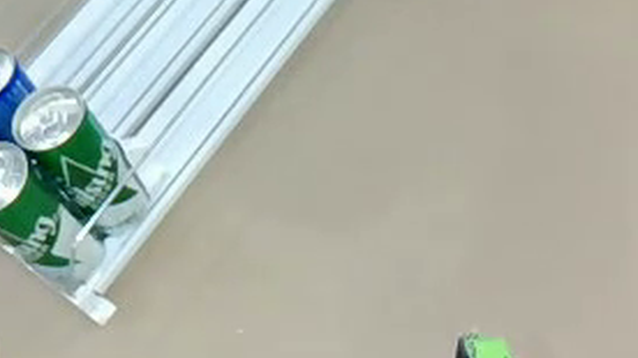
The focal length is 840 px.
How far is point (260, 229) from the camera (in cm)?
62.1
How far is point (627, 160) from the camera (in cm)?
57.3
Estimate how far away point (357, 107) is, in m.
0.659
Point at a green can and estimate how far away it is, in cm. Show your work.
Location: (54, 125)
Edge pixels: (53, 181), (110, 136)
Span in the image = √((110 - 53)² + (181 - 136)²) = 73 px
Real span ≈ 5.0 cm
Distance from the camera = focal length · real span / span in the image = 840 · 5.0 / 73 = 57.5 cm
